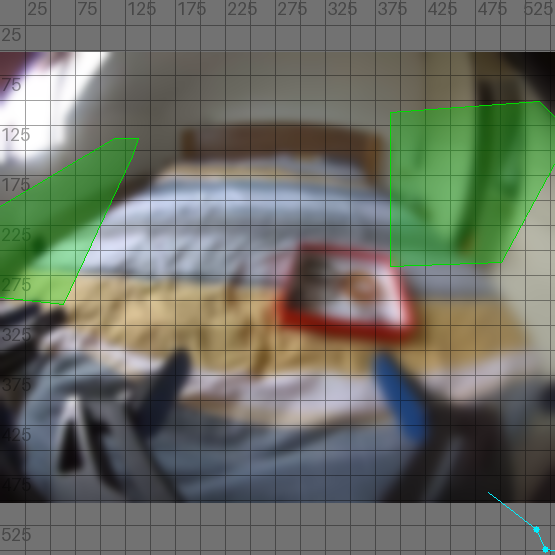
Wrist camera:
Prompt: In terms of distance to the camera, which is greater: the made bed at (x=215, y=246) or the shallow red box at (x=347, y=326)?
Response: made bed

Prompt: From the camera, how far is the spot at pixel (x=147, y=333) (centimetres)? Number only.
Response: 26.5

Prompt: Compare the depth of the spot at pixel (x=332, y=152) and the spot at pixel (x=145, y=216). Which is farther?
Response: spot at pixel (x=332, y=152)

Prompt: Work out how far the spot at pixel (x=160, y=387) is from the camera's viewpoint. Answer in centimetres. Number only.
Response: 6.9

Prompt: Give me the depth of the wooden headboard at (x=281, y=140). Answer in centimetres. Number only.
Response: 158.3

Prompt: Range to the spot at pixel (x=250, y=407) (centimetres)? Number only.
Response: 20.5

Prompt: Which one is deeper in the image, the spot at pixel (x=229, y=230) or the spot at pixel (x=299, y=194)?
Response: spot at pixel (x=299, y=194)

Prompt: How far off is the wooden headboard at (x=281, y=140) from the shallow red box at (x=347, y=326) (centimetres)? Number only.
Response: 188.6

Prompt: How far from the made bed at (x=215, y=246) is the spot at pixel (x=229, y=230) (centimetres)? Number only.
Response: 10.3

